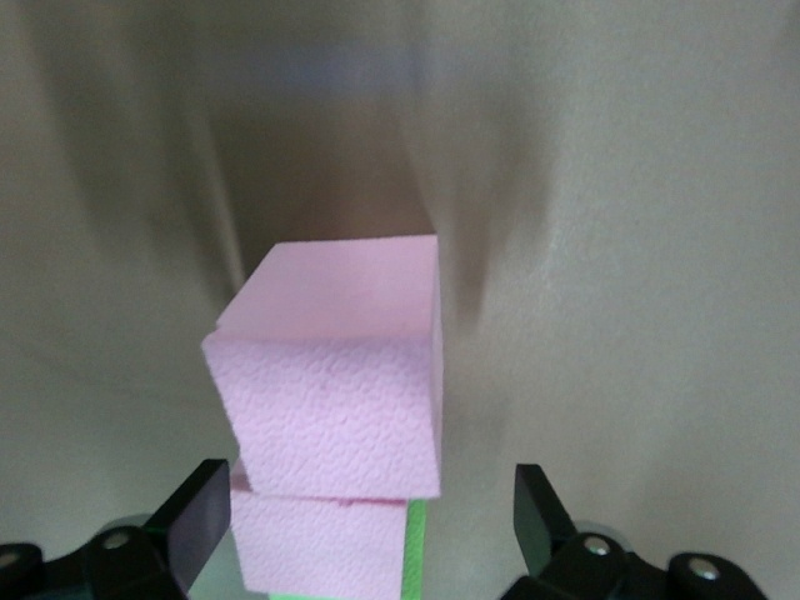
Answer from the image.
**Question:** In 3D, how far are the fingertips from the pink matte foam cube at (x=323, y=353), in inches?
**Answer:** 2.7 inches

